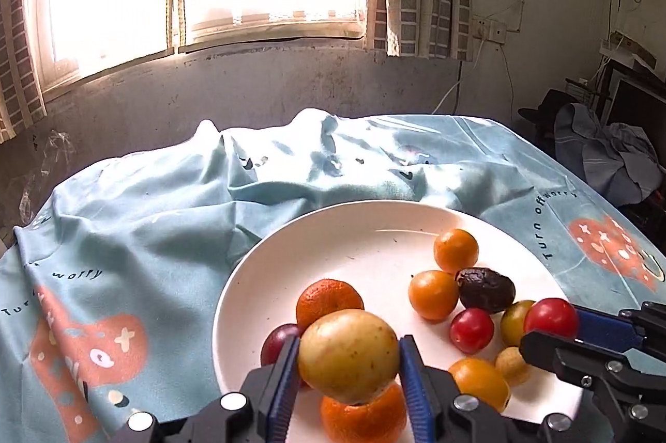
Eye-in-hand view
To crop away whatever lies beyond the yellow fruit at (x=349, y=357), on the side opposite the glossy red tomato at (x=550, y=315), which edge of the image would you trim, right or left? Left
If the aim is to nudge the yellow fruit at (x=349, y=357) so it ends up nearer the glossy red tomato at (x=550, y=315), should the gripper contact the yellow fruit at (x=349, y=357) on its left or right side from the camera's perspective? Left
